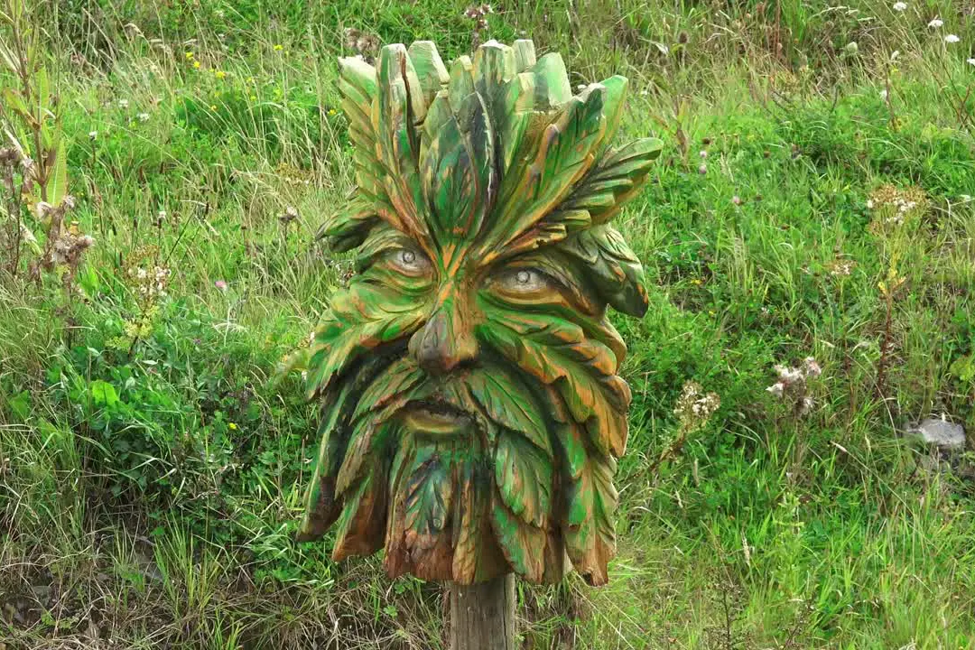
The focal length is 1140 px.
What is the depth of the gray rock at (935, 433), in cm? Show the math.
Edge pixels: (907, 426), (966, 445)
Actual span ≈ 20.4 cm
Span in the image = √((966 - 907)² + (445 - 426)²) = 62 px
Depth = focal length × actual span / span in the image = 1140 × 20.4 / 62 = 375.1 cm
